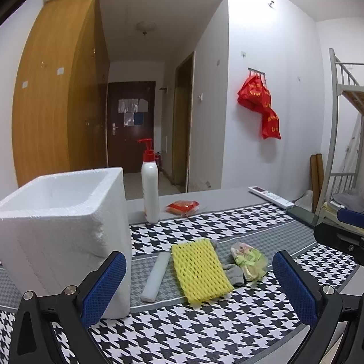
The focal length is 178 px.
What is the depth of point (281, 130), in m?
1.58
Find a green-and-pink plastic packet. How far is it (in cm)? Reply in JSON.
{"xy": [248, 260], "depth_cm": 27.3}
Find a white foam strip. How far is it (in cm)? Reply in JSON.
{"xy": [156, 276], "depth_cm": 25.3}
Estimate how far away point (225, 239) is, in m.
0.37
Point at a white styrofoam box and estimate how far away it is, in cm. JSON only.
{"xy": [56, 233], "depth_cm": 11.7}
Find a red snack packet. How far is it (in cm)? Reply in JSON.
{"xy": [183, 207], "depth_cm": 46.3}
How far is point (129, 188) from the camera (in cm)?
281.5
